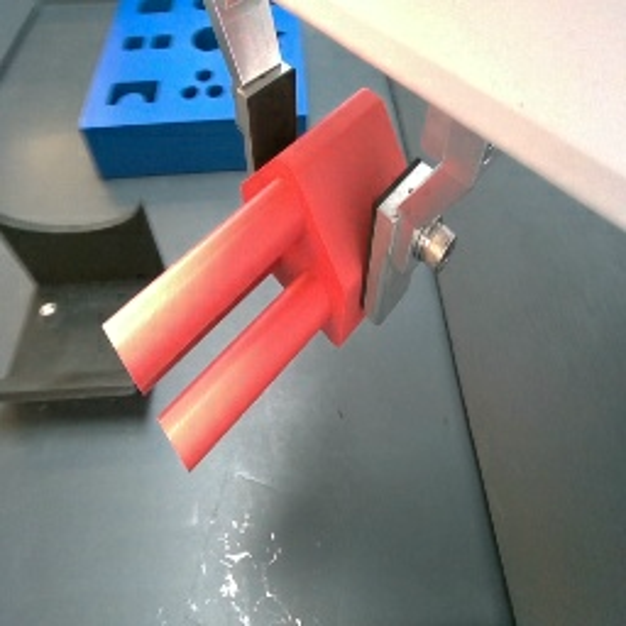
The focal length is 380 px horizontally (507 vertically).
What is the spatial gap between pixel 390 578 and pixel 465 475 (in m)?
0.080

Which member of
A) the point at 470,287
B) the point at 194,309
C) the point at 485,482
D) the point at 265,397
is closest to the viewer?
the point at 194,309

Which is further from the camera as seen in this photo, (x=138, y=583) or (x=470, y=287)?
(x=470, y=287)

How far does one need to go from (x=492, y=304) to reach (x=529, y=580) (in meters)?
0.163

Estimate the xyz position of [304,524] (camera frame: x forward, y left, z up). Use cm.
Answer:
(26.6, 0.1, -11.1)

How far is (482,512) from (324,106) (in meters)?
0.375

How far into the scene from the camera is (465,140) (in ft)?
0.316

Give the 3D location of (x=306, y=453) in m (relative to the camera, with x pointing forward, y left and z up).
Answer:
(0.288, -0.001, -0.080)

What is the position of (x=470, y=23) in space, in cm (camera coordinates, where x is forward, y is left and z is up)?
(6.4, -2.8, 3.7)

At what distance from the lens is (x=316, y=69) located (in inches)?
19.96

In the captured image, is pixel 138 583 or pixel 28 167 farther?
pixel 28 167

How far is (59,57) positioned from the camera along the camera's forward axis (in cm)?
52.1

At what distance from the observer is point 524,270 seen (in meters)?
0.350

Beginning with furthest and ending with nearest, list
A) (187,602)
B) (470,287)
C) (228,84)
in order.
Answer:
(228,84) > (470,287) > (187,602)

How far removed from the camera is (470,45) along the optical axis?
6.4 cm

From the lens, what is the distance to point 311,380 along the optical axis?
0.313m

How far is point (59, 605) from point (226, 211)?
278 mm

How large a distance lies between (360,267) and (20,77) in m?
0.586

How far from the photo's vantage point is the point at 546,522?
0.258 metres

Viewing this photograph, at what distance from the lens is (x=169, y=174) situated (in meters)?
0.419

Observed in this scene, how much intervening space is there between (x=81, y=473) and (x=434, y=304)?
305mm

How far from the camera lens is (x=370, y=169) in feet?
0.432

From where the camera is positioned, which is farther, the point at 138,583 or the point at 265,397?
the point at 265,397
